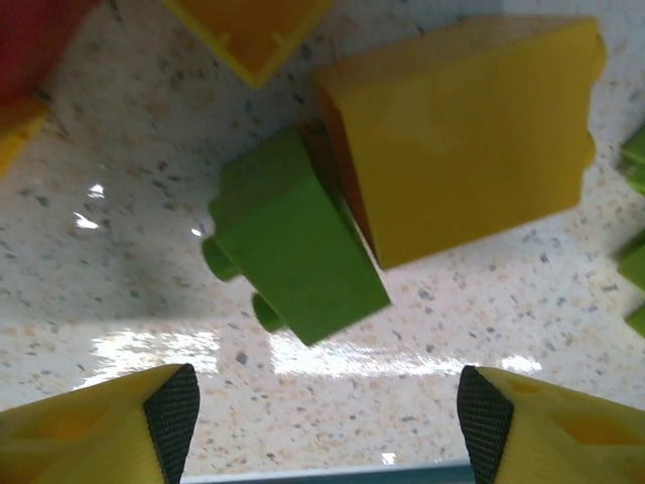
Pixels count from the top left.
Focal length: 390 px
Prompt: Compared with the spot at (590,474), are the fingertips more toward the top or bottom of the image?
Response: top

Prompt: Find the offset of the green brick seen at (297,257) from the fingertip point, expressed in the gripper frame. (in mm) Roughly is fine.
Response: 5mm left, 40mm up and 10mm back

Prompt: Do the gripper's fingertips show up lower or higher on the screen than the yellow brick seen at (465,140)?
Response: lower

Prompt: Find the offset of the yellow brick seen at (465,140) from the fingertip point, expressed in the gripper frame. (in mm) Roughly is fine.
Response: 21mm right, 59mm up and 6mm back

